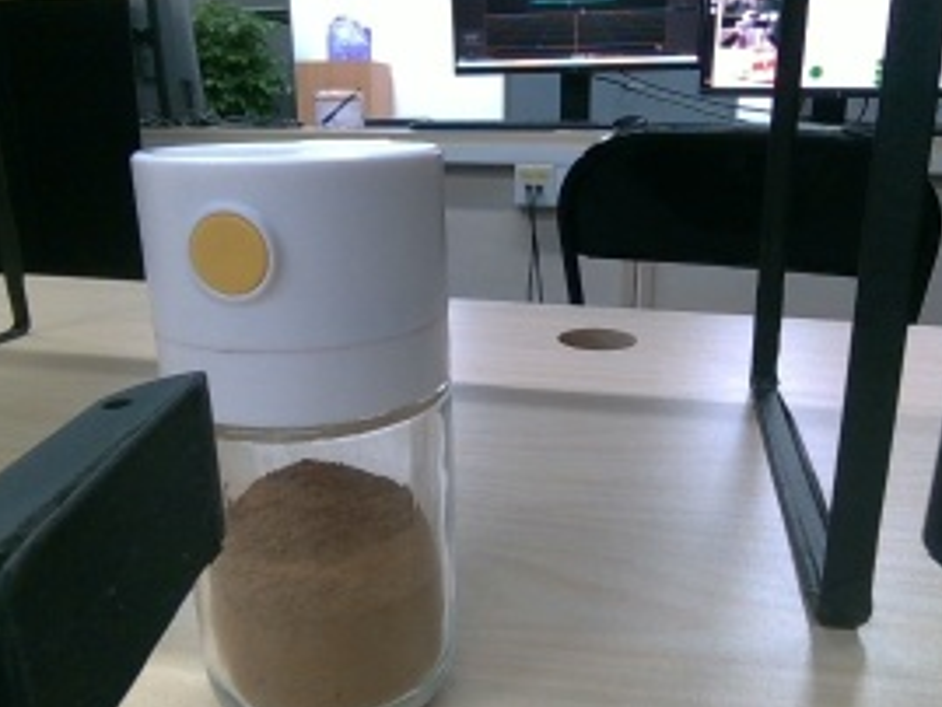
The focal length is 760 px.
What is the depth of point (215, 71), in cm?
436.1
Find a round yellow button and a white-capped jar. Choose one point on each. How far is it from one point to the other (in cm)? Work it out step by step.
Round yellow button: at (229, 243), depth ≈ 12.8 cm
White-capped jar: at (295, 264), depth ≈ 13.0 cm
Offset across the image ≈ 1.1 cm
Depth offset = 13.0 - 12.8 = 0.2 cm
Total distance = √(offset across the image² + depth offset²) = √(1.1² + 0.2²) = 1.1 cm
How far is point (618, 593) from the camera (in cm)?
22.7
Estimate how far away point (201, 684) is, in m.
0.190
